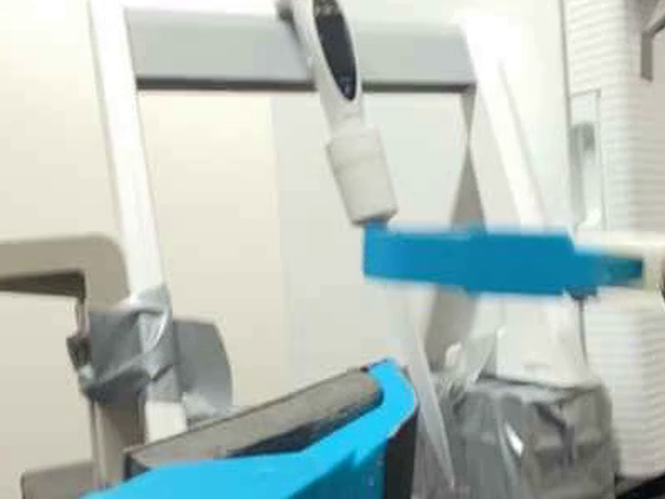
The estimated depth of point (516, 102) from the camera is 563 millimetres.
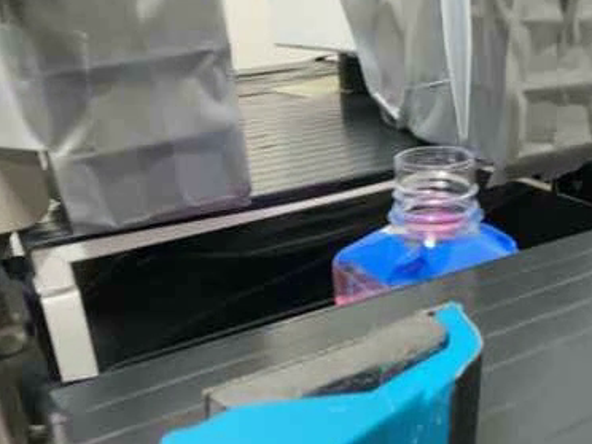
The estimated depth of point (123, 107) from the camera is 320 millimetres.
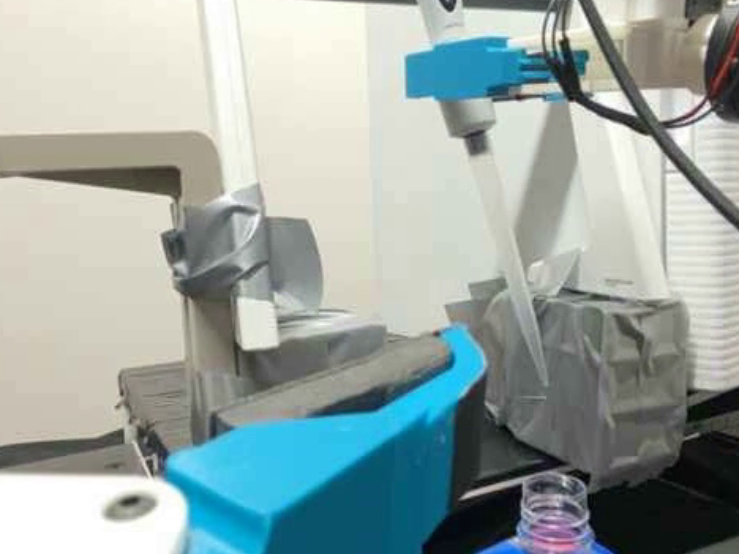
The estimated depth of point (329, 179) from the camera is 1094 millimetres.
